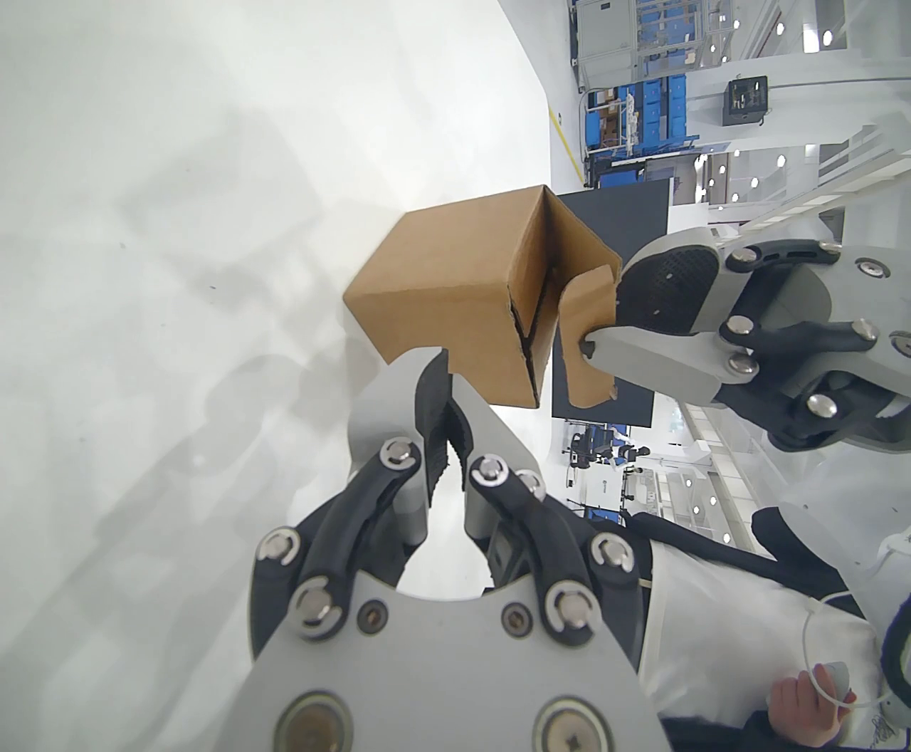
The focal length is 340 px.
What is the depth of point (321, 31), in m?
0.144
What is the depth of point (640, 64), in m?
4.451
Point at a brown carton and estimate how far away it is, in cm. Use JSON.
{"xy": [475, 278], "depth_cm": 14.0}
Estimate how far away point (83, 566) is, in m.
0.083
